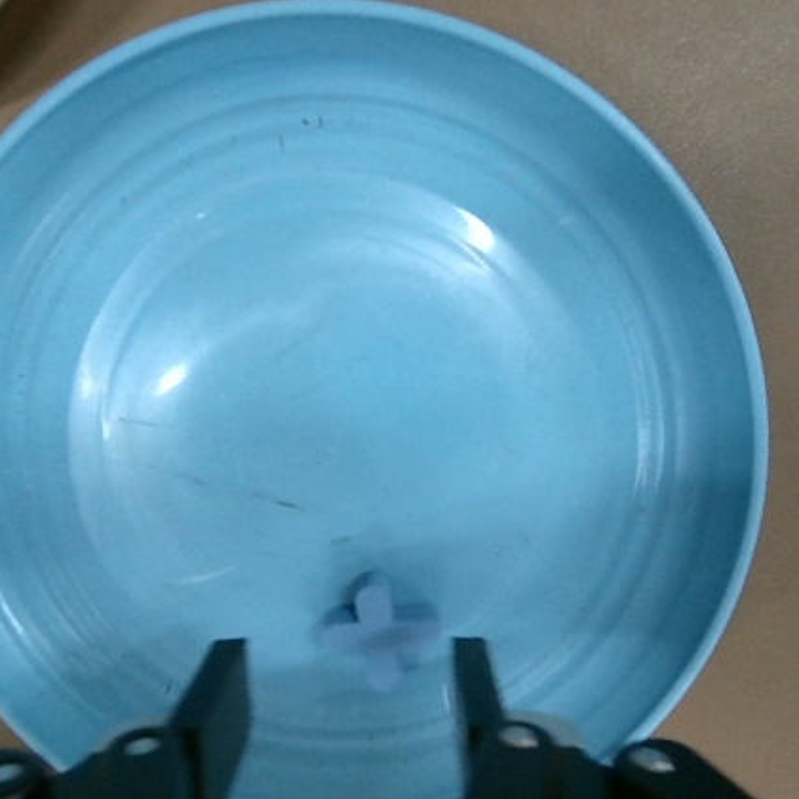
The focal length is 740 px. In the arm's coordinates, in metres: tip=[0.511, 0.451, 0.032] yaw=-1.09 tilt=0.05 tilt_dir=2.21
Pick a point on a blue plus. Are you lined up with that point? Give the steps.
Blue plus: at (379, 624)
Spot straight below the gripper: (357, 630)
Error right in the image ~ 0.006 m
Error up in the image ~ 0.001 m
Image right, in the arm's axes = (cos(yaw), sin(yaw)) = (cos(-1.09), sin(-1.09)) = (0.462, -0.887)
Image up, in the arm's axes = (-sin(yaw), cos(yaw)) = (0.887, 0.462)
Move = error right * image right + error up * image up = 0.006 * (0.462, -0.887) + 0.001 * (0.887, 0.462) = (0.004, -0.005) m
New position = tip + move = (0.511, 0.451) + (0.004, -0.005) = (0.515, 0.446) m
Length of the move = sqrt(0.004**2 + (-0.005)**2) = 0.006 m
Lined up (within 0.02 m)? 0.006 < 0.02, so yes
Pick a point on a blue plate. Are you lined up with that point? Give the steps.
Blue plate: at (337, 290)
Spot straight below the gripper: (357, 630)
Error right in the image ~ -0.003 m
Error up in the image ~ 0.086 m
Image right, in the arm's axes = (cos(yaw), sin(yaw)) = (cos(-1.09), sin(-1.09)) = (0.462, -0.887)
Image up, in the arm's axes = (-sin(yaw), cos(yaw)) = (0.887, 0.462)
Move = error right * image right + error up * image up = -0.003 * (0.462, -0.887) + 0.086 * (0.887, 0.462) = (0.075, 0.042) m
New position = tip + move = (0.511, 0.451) + (0.075, 0.042) = (0.586, 0.493) m
Length of the move = sqrt(0.075**2 + 0.042**2) = 0.086 m
Lined up (within 0.02 m)? 0.086 >= 0.02, so no
